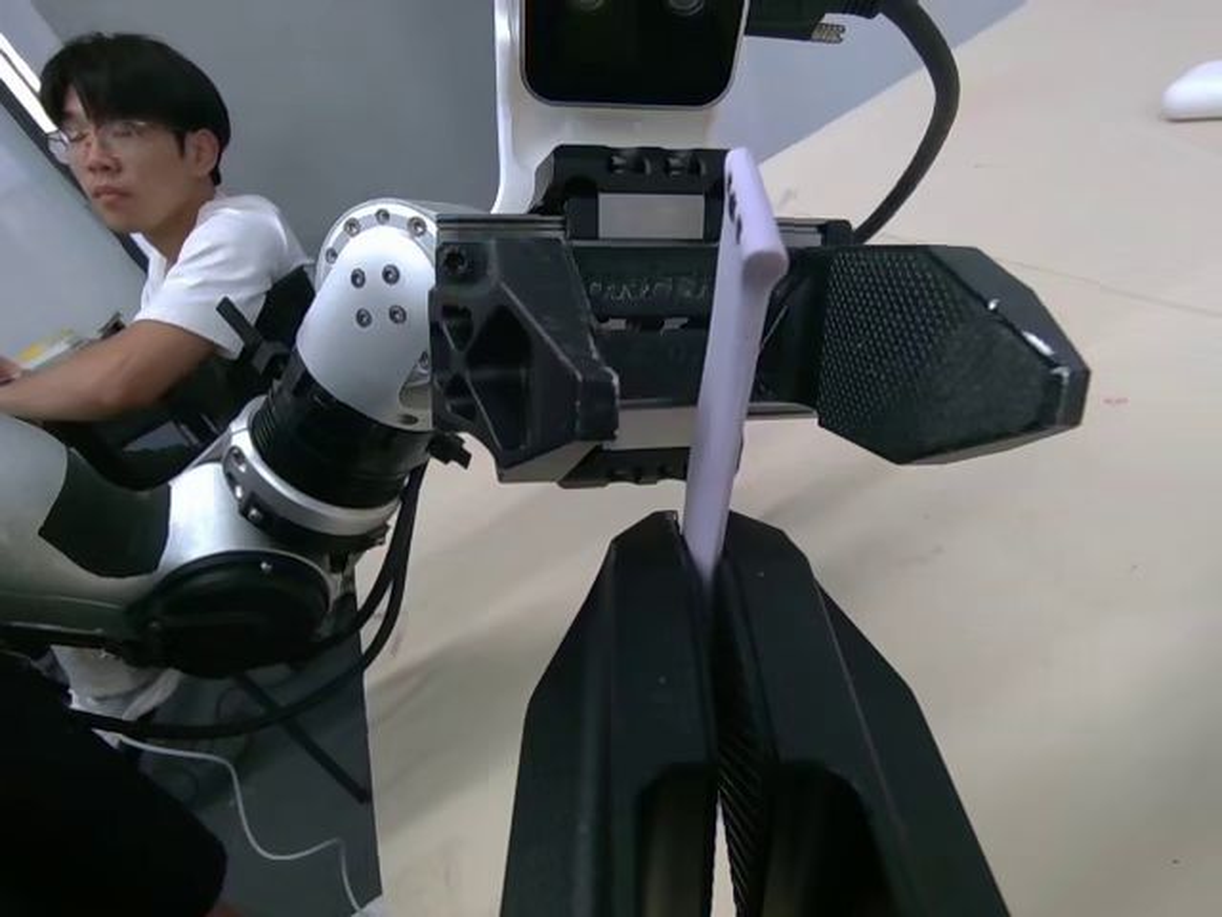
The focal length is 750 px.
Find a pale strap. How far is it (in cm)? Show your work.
Location: (728, 363)
Endpoints: (709, 587), (760, 178)
Size in pixels = sqrt((760 - 709)**2 + (587 - 178)**2) = 412 px
Actual size ~ 4.1 cm
Distance from the camera = focal length * actual size / size in pixels = 750 * 4.1 / 412 = 7.5 cm
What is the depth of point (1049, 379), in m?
0.073
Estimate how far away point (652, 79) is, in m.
0.150
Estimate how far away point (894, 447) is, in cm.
9.9
